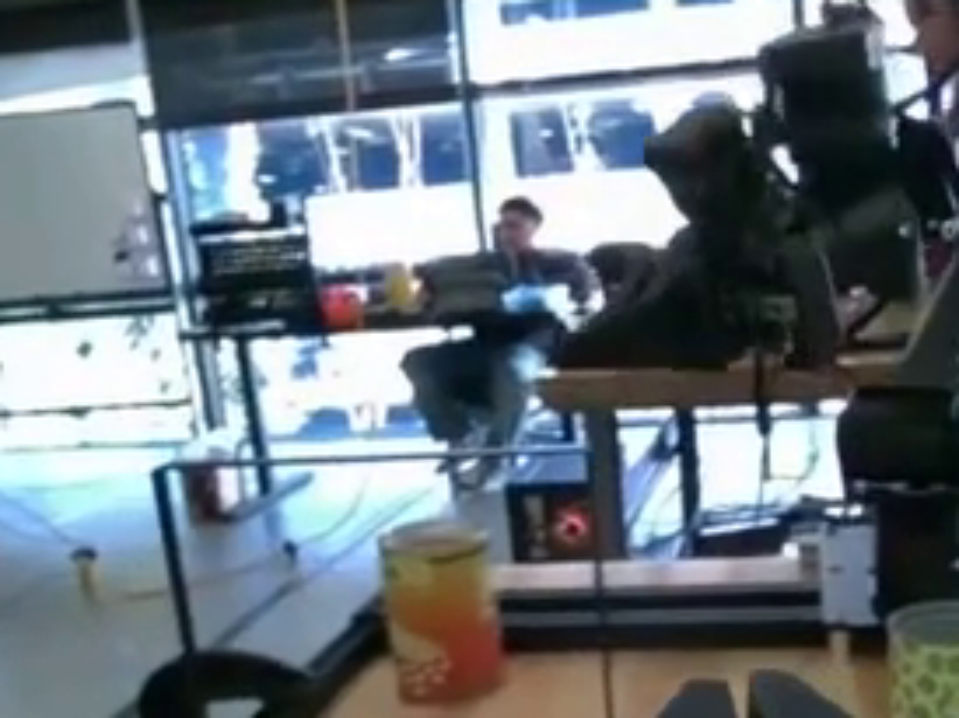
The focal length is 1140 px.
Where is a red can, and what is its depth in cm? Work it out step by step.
Location: (442, 604)
Opposite edges: (429, 524), (455, 701)
Size in pixels = sqrt((455 - 429)**2 + (701 - 524)**2) = 179 px
Actual size ~ 10.6 cm
Distance from the camera = focal length * actual size / size in pixels = 1140 * 10.6 / 179 = 67.5 cm
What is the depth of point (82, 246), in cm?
374.7
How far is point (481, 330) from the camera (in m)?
3.594
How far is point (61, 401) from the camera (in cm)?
403.9
